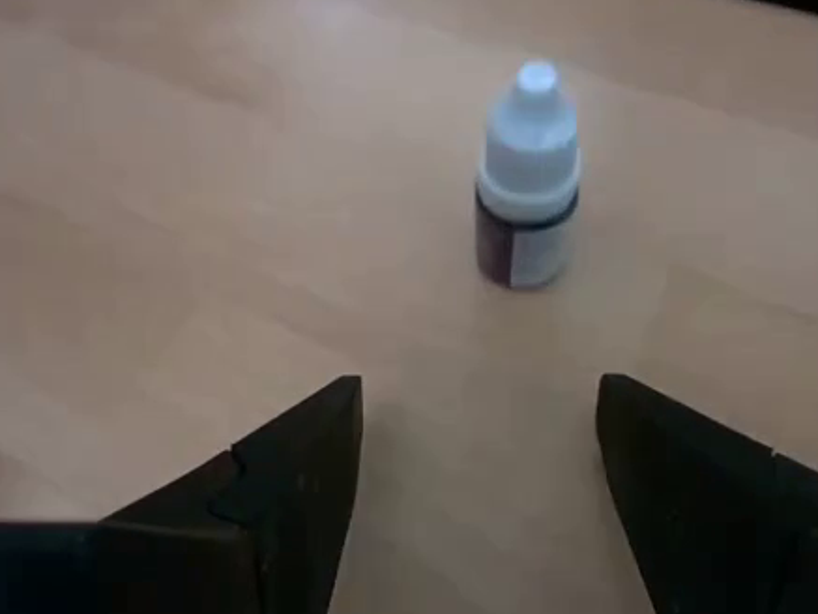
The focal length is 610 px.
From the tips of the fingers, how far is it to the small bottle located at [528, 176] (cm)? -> Around 4.0 cm to the small bottle located at [528, 176].
